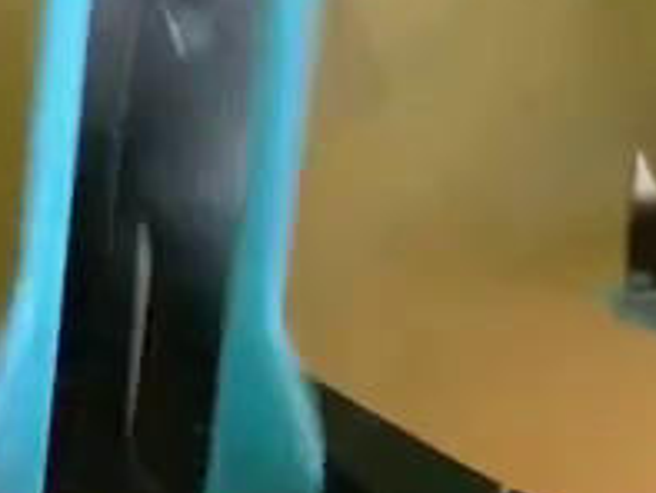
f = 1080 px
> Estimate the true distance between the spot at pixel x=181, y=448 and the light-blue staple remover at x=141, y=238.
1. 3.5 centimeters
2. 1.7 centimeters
2. 1.7 centimeters
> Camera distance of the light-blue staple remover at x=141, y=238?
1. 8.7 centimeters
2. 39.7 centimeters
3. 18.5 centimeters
1. 8.7 centimeters
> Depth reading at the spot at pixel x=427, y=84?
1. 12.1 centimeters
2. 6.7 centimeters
1. 12.1 centimeters
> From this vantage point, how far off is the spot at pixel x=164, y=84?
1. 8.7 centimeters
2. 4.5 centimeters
1. 8.7 centimeters
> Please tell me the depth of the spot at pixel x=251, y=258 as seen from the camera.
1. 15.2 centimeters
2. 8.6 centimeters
2. 8.6 centimeters
